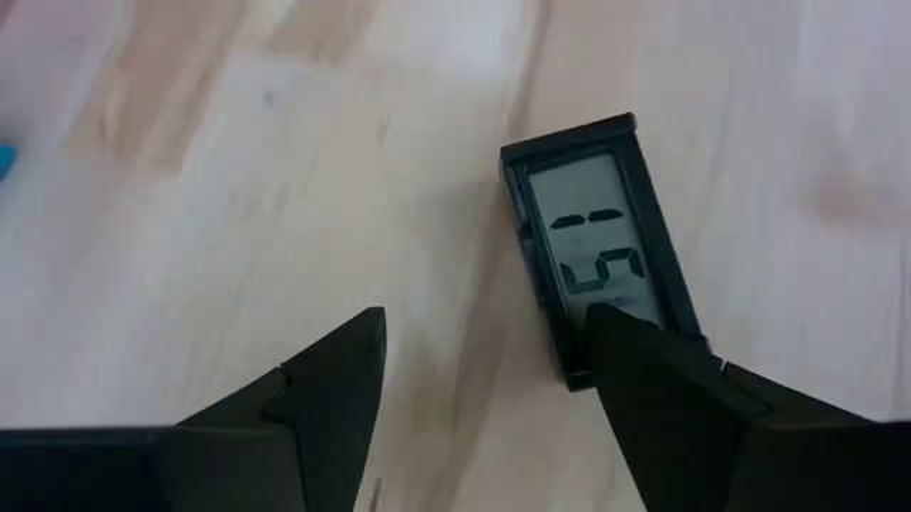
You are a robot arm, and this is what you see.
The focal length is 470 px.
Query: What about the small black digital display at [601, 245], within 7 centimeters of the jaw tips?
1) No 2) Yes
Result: 2) Yes
